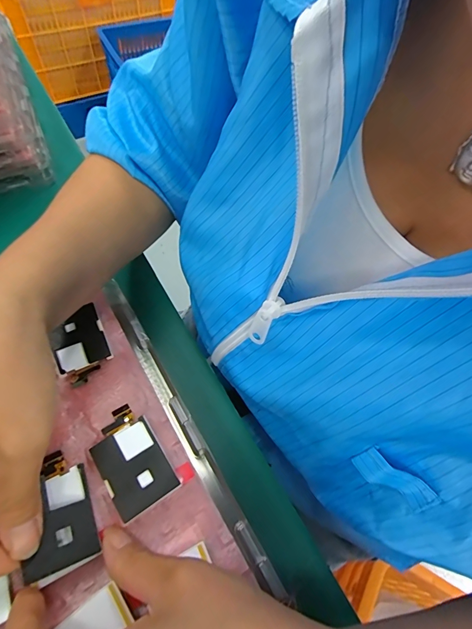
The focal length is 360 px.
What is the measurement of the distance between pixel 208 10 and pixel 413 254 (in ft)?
0.533

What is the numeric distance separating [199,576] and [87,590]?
70 millimetres

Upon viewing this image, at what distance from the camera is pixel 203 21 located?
0.624ft

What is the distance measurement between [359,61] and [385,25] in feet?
0.039

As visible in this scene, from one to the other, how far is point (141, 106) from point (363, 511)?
0.302m

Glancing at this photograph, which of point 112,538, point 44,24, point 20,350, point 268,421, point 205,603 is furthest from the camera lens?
point 44,24

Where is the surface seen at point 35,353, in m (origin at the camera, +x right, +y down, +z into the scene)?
(-0.093, 0.018, 0.166)

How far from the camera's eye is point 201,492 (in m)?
0.206

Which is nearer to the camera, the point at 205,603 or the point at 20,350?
the point at 205,603

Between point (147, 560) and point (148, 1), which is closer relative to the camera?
point (147, 560)

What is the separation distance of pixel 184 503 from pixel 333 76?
0.213 m

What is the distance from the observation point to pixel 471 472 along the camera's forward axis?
17.2 centimetres

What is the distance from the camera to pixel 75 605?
0.568 ft

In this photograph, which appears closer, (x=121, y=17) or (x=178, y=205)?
(x=178, y=205)

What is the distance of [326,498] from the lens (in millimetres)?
234

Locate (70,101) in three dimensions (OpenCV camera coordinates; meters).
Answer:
(-0.638, -0.823, 1.387)

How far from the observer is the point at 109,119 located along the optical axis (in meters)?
0.265

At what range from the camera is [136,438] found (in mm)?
212

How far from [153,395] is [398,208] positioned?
180 millimetres

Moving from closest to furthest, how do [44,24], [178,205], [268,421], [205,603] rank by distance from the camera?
[205,603], [268,421], [178,205], [44,24]

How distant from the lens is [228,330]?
0.718ft

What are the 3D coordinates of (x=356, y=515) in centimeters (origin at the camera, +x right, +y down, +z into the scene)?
(7.1, 11.8, 21.1)

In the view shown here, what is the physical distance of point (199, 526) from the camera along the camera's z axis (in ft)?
0.642
